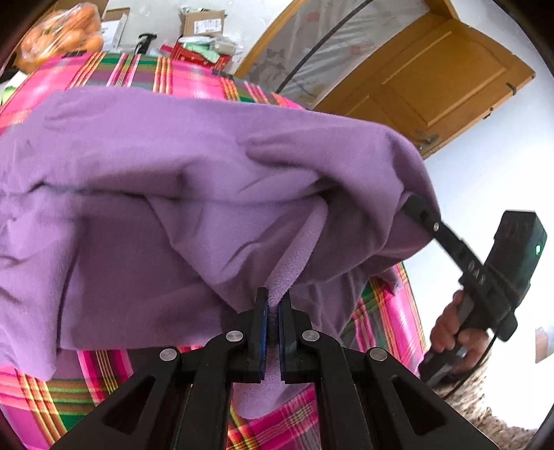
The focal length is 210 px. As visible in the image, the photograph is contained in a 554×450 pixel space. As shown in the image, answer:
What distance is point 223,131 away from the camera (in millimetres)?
162

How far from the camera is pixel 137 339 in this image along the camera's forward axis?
99 millimetres

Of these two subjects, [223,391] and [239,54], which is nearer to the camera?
[223,391]

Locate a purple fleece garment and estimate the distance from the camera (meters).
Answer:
[154,207], 0.136 meters

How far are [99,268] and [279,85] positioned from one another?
5.843 feet

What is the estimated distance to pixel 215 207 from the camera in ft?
0.464

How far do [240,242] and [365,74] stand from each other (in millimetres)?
1774

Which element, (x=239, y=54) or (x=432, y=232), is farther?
(x=239, y=54)

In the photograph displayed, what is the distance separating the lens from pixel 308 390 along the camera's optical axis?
0.149 meters

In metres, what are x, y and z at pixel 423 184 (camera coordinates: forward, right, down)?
(0.152, 0.126, -0.037)

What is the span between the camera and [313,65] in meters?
1.328

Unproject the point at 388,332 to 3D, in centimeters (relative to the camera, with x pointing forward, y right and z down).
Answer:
(25.9, 16.6, 15.8)

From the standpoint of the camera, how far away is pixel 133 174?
4.89 inches

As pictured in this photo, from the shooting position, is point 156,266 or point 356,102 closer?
point 156,266

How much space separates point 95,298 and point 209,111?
16.7 centimetres

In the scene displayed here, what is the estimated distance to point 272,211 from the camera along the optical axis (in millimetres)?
152

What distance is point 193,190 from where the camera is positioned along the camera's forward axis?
0.461ft

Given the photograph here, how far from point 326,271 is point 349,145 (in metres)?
0.098

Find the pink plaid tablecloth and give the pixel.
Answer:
[39,392]
